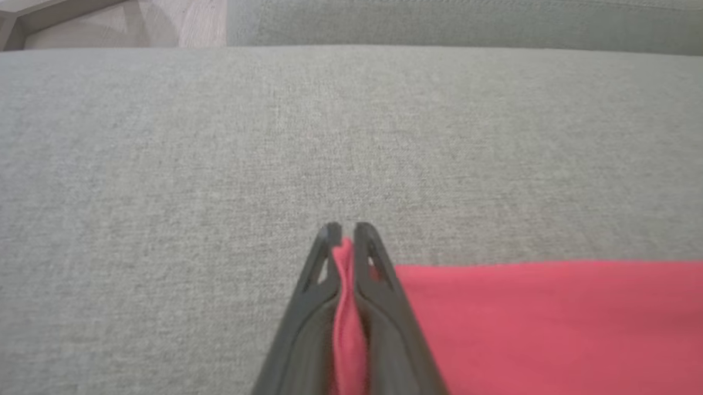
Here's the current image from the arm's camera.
Length of the straight line joining the spot at pixel (112, 54) and the spot at pixel (312, 70)? I need it in inches. About 4.6 inches.
Estimate the camera's range to the spot at pixel (461, 198). I need it in inches. About 5.8 inches.
Work out which of the spot at pixel (78, 306) and the spot at pixel (312, 70) is closer to the camera. The spot at pixel (78, 306).
If I'm looking through this camera, how far away is the spot at pixel (76, 25)? I need it in inches. About 32.1 inches.
In this image, which is closer: the spot at pixel (32, 298) or the spot at pixel (138, 7)? The spot at pixel (32, 298).
Please tell me the depth of the spot at pixel (112, 54) as seen from the camera. I need it in inches. About 8.3 inches.
How much distance lies between the spot at pixel (138, 7) and the spot at pixel (461, 198), point to point? I need it in inches. About 41.0 inches.
